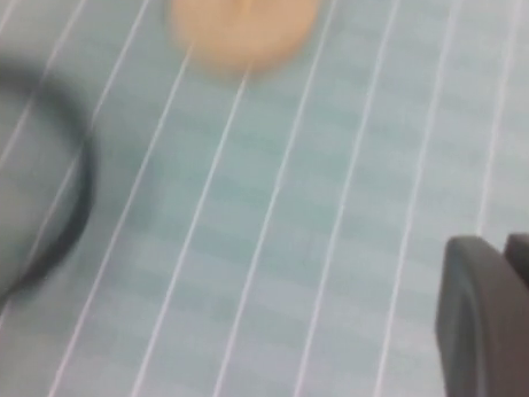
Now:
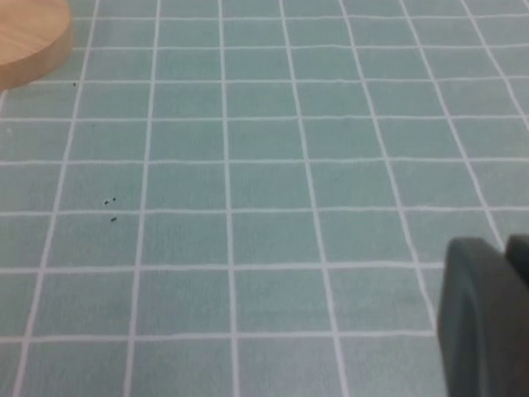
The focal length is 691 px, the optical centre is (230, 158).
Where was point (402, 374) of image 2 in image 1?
out of view
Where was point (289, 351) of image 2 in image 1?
out of view
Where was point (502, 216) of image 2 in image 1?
out of view
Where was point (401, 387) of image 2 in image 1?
out of view
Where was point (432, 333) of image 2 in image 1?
out of view
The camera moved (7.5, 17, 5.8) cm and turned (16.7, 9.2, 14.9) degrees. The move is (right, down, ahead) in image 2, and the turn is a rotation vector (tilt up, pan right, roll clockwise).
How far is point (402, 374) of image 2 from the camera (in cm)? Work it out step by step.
Match in image 1: out of view, so can't triangulate
Depth ≈ 31.3 cm
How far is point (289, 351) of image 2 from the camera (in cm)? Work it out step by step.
Match in image 1: out of view, so can't triangulate
Depth ≈ 32.1 cm
